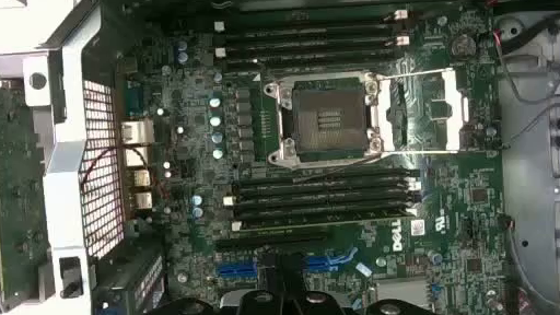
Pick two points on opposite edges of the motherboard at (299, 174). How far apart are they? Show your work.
True size ≈ 30.3 cm
Edges: (128, 182), (499, 165)
Apparent size = √((499 - 128)² + (182 - 165)²) = 371 px
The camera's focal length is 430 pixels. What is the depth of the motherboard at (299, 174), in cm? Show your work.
Distance = focal length × true size / apparent size = 430 × 30.3 / 371 = 35.1 cm
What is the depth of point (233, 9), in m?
0.340
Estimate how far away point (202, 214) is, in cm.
34.9
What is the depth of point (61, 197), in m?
0.201
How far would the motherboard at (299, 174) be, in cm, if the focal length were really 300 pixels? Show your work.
Distance = focal length × true size / apparent size = 300 × 30.3 / 371 = 24.5 cm
